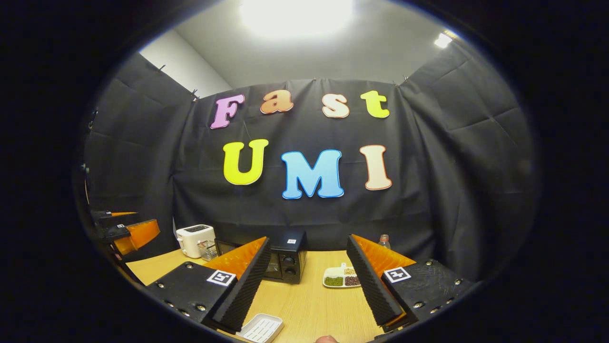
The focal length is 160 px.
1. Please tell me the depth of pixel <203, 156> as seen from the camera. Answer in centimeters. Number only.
88.5
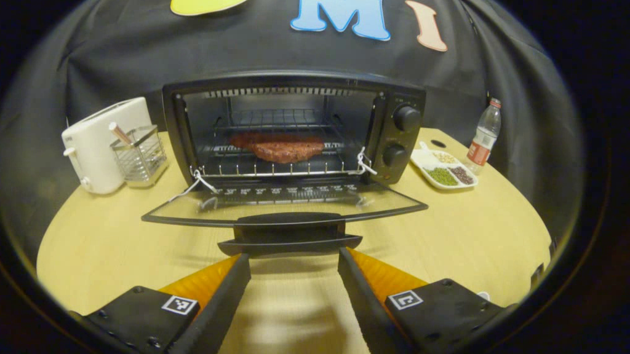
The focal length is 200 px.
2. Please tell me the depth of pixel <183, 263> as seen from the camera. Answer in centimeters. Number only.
18.1
